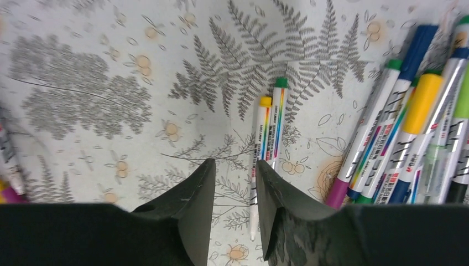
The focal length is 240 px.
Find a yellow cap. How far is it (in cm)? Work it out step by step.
Location: (427, 88)
Endpoints: (411, 133), (433, 73)
Size in the image = sqrt((433 - 411)**2 + (133 - 73)**2) = 64 px
Real size ~ 4.3 cm
Depth = focal length * real size / size in the image = 240 * 4.3 / 64 = 16.1 cm
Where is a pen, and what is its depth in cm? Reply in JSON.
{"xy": [264, 108], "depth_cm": 18.7}
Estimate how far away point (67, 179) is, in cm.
22.7
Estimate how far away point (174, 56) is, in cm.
19.3
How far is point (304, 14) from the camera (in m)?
0.18
